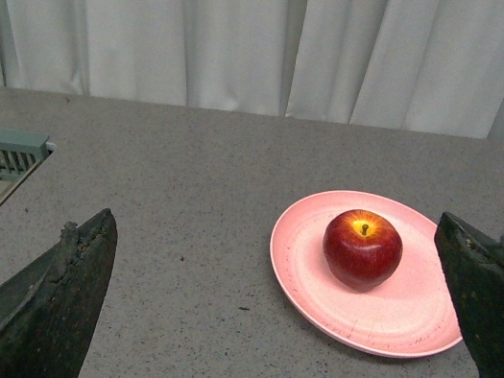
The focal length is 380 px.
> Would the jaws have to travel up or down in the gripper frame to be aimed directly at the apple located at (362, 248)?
down
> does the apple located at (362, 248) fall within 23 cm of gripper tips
nope
